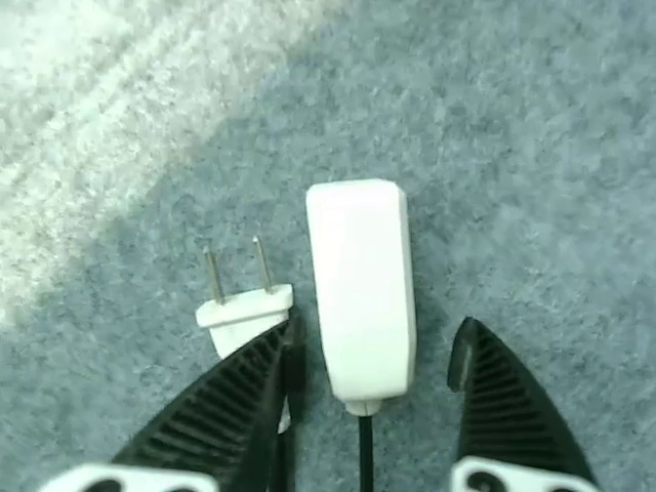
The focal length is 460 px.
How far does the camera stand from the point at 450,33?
0.133 m

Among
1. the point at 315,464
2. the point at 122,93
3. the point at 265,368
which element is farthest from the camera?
the point at 315,464

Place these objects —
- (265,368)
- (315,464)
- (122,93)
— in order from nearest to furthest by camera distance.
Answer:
(265,368) → (122,93) → (315,464)

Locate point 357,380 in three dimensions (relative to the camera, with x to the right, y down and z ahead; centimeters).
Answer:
(0.4, 3.5, 12.1)

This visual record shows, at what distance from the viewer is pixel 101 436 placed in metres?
0.137

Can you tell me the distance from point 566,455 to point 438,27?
0.369 feet

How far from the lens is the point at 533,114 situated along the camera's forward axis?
139 mm

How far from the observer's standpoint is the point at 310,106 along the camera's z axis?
0.132 meters

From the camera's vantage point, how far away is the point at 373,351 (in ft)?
0.395

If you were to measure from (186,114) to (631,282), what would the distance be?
146 millimetres

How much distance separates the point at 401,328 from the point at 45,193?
10.5 cm

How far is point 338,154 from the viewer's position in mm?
135

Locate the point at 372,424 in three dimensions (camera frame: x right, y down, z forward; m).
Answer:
(0.010, 0.056, 0.146)

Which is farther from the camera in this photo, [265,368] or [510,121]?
[510,121]

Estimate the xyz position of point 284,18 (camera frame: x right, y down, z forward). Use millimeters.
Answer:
(-16, -63, 129)

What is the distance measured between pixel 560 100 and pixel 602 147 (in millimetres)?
20

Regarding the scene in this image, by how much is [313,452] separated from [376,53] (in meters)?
0.123

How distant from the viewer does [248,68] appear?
0.130 metres

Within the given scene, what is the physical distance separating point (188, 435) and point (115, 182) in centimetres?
7.8

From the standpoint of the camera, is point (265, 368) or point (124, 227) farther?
point (124, 227)

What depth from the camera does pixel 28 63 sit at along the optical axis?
126 mm

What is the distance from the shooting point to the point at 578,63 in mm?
139
